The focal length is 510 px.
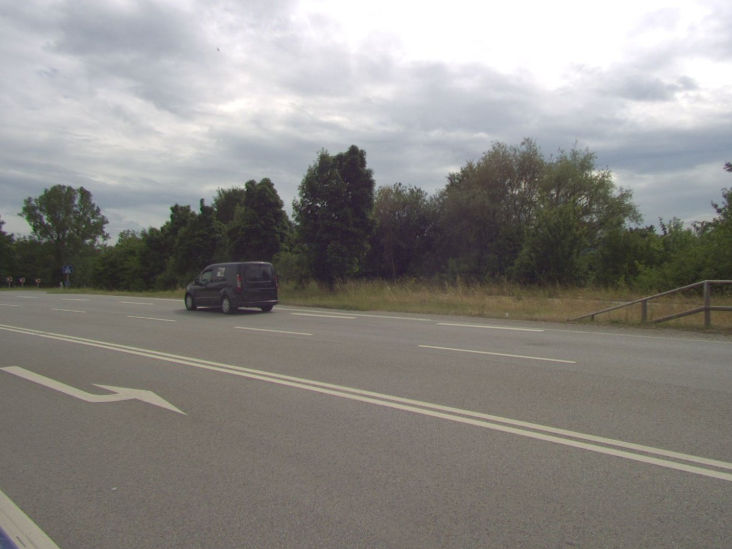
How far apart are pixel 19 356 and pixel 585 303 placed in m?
18.0

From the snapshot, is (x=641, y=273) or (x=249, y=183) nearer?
(x=641, y=273)

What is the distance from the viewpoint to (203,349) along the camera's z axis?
10.2m

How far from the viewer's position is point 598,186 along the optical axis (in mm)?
32414

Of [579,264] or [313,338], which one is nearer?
[313,338]

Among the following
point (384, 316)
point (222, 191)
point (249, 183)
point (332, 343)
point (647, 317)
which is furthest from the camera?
point (222, 191)

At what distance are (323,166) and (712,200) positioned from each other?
19.4 metres

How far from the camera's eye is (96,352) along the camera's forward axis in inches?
392

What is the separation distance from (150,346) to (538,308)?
12.9 meters

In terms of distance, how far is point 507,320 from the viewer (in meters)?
14.5

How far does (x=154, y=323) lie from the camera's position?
15.6 meters

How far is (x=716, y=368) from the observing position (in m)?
7.10

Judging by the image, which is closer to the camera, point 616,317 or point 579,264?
point 616,317

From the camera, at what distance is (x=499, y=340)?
10556 millimetres

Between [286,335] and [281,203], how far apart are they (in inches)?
1062

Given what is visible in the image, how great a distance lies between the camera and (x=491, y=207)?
32.3m

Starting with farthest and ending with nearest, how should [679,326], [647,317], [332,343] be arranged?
[647,317]
[679,326]
[332,343]

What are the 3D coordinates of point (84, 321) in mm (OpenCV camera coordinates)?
(-8939, 1444, 16494)

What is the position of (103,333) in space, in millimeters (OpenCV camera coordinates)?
(-6625, 1438, 13107)

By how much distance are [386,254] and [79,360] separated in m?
29.3

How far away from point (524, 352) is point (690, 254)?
1749cm

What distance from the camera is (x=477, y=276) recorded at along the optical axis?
31450mm

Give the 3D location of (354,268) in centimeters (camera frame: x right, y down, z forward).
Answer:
(-65, -35, 3010)
